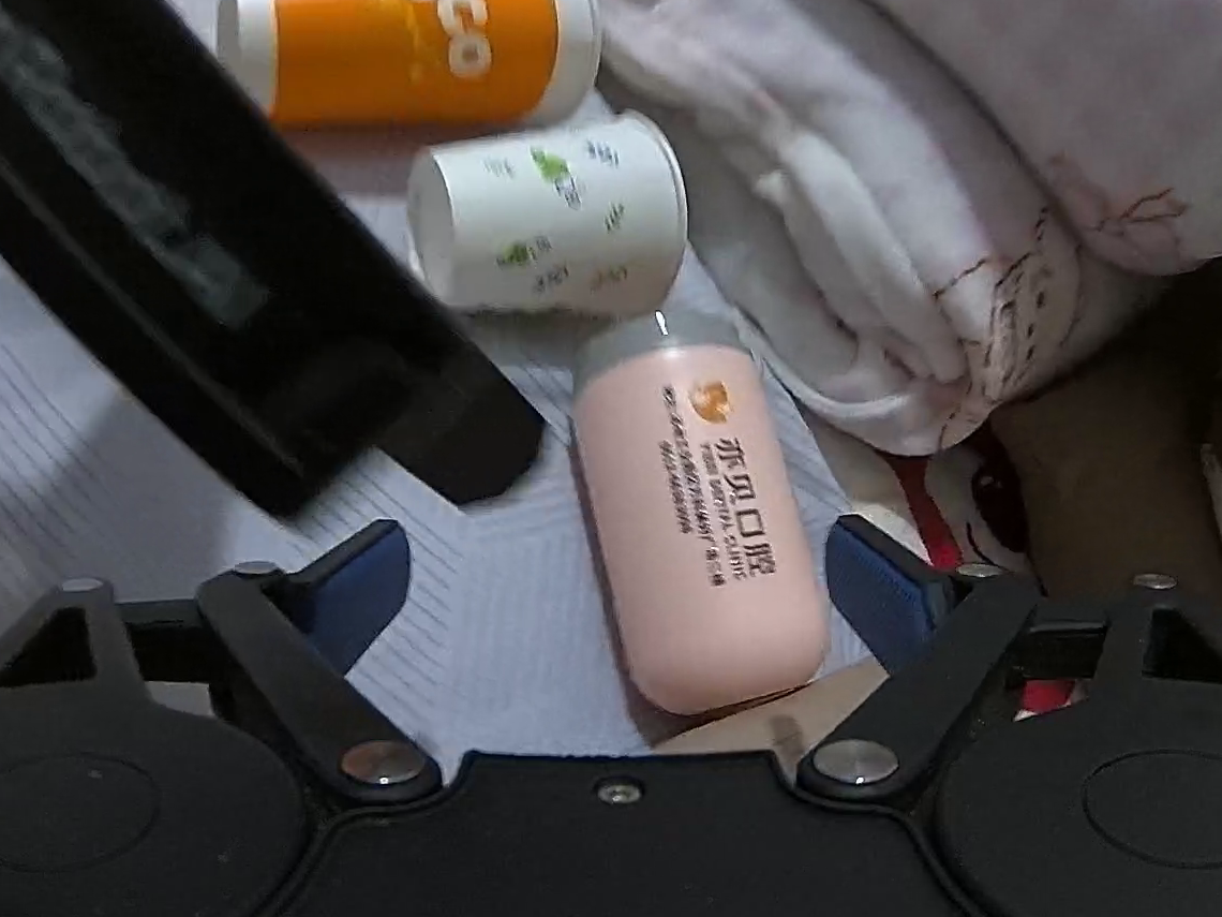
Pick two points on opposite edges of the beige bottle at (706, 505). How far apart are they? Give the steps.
Actual size ≈ 5.8 cm
Edge pixels: (596, 532), (789, 485)
Apparent size = sqrt((789 - 596)^2 + (532 - 485)^2) = 199 px
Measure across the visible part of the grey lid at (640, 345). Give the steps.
Actual size ≈ 5.1 cm
Edge pixels: (574, 362), (732, 323)
Apparent size = sqrt((732 - 574)^2 + (362 - 323)^2) = 163 px
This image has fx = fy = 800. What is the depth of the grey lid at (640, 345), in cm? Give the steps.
Depth = focal length * actual size / apparent size = 800 * 5.1 / 163 = 25.0 cm
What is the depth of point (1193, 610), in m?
0.073
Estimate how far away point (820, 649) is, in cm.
20.8
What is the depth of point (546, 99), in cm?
29.9
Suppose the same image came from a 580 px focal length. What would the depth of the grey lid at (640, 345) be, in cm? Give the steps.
Depth = focal length * actual size / apparent size = 580 * 5.1 / 163 = 18.1 cm
